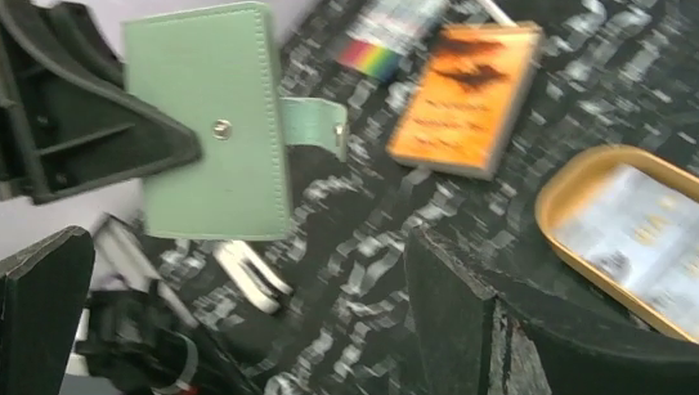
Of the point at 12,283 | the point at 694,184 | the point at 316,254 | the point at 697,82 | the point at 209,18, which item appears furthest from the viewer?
the point at 316,254

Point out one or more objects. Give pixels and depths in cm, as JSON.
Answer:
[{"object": "orange booklet", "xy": [465, 95], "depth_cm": 60.2}]

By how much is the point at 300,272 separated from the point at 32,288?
1.681 feet

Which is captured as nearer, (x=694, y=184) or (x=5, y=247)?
(x=694, y=184)

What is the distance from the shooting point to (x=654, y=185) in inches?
18.53

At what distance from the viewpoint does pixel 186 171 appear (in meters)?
0.25

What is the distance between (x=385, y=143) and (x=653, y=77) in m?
0.26

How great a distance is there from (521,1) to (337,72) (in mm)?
235

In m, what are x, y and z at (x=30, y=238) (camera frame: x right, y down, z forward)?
(-0.457, 0.060, 0.747)

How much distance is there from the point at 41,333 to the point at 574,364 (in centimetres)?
9.8

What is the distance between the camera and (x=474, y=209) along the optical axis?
1.828ft

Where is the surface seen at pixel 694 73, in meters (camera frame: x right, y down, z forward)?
(0.300, -0.109, 0.527)

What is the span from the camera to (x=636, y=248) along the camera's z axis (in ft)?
1.49

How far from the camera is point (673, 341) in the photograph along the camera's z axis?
0.243 ft

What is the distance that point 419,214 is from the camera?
58.3cm

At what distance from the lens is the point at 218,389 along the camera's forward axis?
58.2cm

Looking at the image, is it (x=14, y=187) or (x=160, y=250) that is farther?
(x=160, y=250)

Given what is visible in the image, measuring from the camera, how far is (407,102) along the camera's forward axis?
2.162 feet
